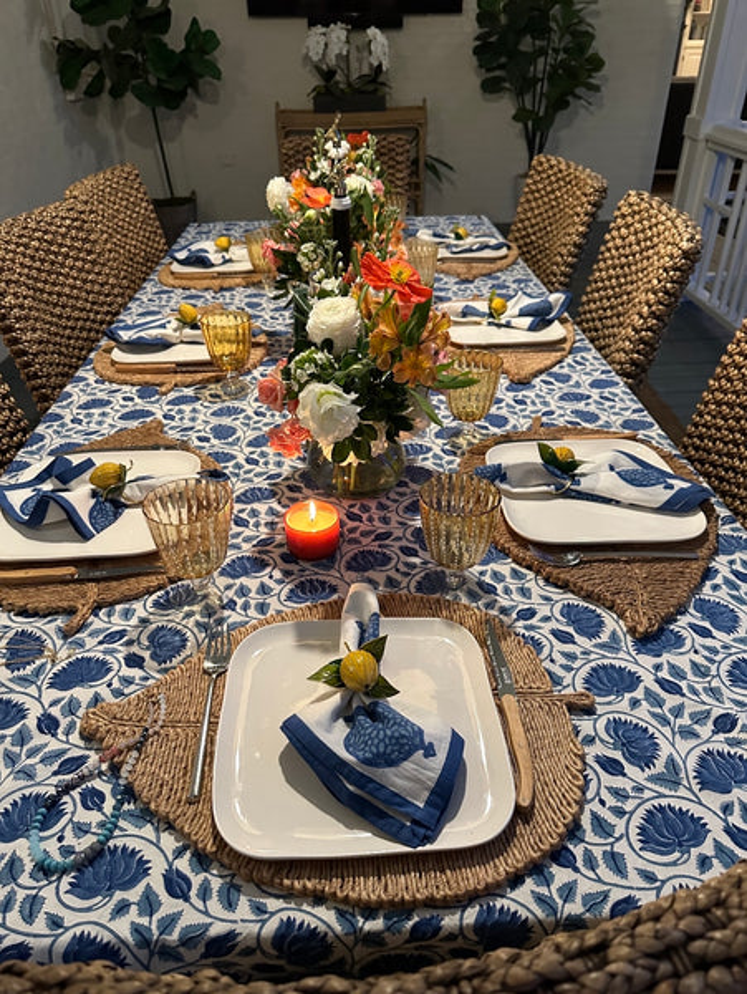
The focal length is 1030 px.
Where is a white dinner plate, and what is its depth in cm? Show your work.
Pixel: (295, 794)
Edges: (216, 764), (497, 714)
Size in pixels = sqrt((497 - 216)^2 + (764 - 714)^2) = 285 px
Real size ≈ 24.6 cm
Depth = focal length * real size / size in pixels = 1030 * 24.6 / 285 = 88.9 cm
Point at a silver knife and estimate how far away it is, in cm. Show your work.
Pixel: (510, 719)
Edges: (489, 622), (530, 805)
Size in pixels = sqrt((530 - 489)^2 + (805 - 622)^2) = 188 px
Real size ≈ 16.4 cm
Depth = focal length * real size / size in pixels = 1030 * 16.4 / 188 = 89.9 cm
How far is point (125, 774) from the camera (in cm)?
87.3
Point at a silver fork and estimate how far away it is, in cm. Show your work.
Pixel: (212, 671)
Edges: (192, 802), (222, 623)
Size in pixels = sqrt((222 - 192)^2 + (802 - 623)^2) = 181 px
Real size ≈ 17.2 cm
Depth = focal length * real size / size in pixels = 1030 * 17.2 / 181 = 97.9 cm
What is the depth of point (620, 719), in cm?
92.1
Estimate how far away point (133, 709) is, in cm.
92.8
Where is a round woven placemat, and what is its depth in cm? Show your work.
Pixel: (360, 872)
Edges: (81, 733), (578, 792)
Size in pixels = sqrt((578 - 81)^2 + (792 - 733)^2) = 500 px
Real size ≈ 40.5 cm
Depth = focal length * real size / size in pixels = 1030 * 40.5 / 500 = 83.4 cm
